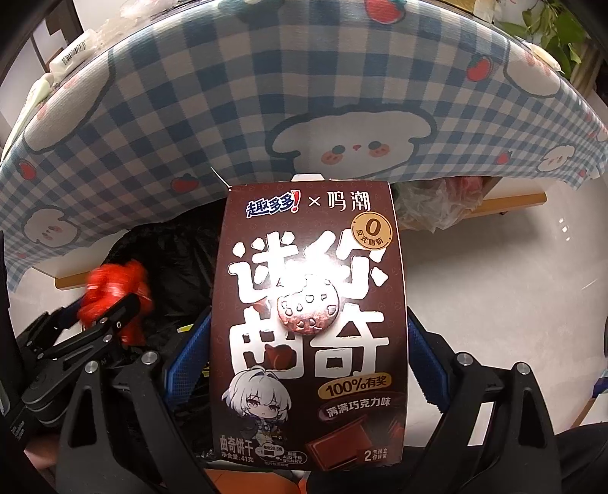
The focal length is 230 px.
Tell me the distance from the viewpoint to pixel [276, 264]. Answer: About 0.102 meters.
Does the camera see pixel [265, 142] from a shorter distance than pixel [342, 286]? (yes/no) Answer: No.
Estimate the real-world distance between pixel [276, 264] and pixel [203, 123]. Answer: About 0.097 meters.
